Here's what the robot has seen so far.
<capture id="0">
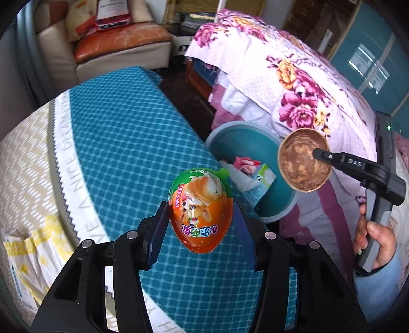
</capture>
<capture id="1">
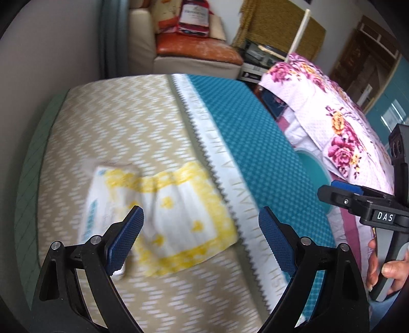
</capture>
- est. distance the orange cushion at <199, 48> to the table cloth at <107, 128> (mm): 975
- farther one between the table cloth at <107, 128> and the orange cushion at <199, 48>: orange cushion
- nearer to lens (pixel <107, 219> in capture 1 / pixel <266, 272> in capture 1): pixel <107, 219> in capture 1
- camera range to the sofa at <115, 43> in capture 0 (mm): 620
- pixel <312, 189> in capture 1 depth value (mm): 276
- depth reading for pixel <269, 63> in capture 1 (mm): 1324
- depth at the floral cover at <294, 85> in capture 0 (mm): 324
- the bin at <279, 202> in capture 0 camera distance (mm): 341
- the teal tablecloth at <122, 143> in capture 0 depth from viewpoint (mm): 218
